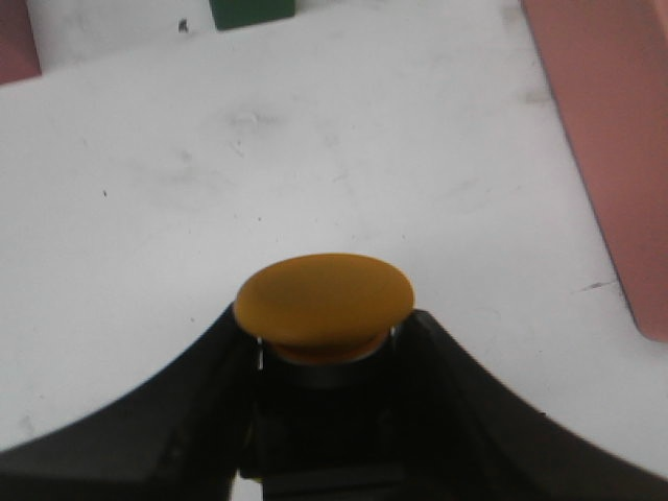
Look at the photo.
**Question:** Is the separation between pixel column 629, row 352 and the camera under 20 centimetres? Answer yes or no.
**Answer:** no

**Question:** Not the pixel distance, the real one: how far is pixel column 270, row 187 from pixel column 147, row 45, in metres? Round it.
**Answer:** 0.11 metres

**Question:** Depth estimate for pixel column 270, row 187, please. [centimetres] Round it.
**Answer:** 30 centimetres

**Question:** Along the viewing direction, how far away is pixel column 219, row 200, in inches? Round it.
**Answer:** 12 inches

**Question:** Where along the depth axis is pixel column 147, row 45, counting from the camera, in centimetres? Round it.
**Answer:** 31 centimetres

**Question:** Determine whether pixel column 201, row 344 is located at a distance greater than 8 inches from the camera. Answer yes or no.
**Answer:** no

